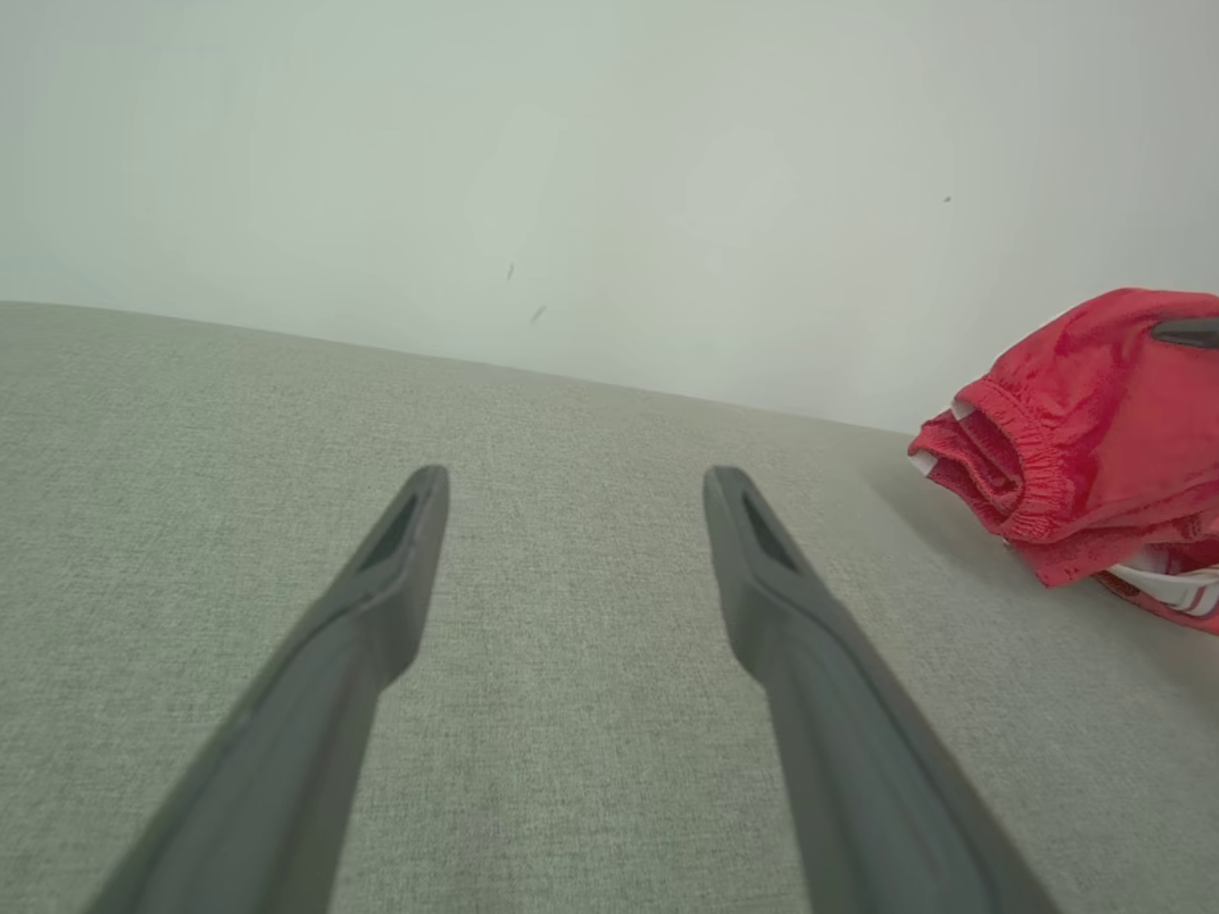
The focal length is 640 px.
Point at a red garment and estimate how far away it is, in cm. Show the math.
Location: (1113, 435)
Endpoints: (1045, 326), (1171, 541)
Size in the image = sqrt((1171 - 1045)^2 + (541 - 326)^2) = 249 px
True size ≈ 13.3 cm
Distance = focal length * true size / size in the image = 640 * 13.3 / 249 = 34.2 cm
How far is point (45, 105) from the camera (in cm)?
43.3
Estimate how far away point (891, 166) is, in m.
0.58
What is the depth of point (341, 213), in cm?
51.3
